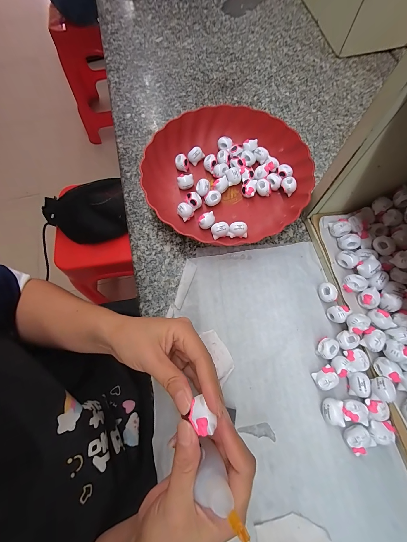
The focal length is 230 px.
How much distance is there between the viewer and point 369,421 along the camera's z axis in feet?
0.817

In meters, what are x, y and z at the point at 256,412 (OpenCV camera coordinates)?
(0.061, 0.161, 0.260)

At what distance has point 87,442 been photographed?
9.15 inches

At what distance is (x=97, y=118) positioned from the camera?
1.384 meters

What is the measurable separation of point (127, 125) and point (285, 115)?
0.983 feet

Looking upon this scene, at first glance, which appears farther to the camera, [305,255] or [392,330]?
[305,255]

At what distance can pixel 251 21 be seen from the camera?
1.809ft

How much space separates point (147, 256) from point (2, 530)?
0.906 feet

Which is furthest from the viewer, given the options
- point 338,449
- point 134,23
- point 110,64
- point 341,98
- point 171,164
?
point 134,23

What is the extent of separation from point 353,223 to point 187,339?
27.7 cm

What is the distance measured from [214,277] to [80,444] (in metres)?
0.233

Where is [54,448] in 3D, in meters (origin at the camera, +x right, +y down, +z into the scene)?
(-0.135, 0.161, 0.208)

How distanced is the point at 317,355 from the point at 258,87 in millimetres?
510

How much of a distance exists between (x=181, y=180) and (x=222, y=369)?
276 millimetres

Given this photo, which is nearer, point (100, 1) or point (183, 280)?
point (183, 280)

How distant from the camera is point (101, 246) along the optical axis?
25.06 inches

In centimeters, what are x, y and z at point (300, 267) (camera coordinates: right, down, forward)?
(13.5, -0.5, 32.0)

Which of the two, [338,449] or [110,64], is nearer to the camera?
[338,449]

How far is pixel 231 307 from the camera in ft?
0.997

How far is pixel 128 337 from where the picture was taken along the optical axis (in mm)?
202

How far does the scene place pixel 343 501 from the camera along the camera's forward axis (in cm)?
23.5

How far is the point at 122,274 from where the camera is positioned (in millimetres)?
671

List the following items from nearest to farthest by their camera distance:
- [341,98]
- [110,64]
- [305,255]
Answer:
[305,255]
[341,98]
[110,64]
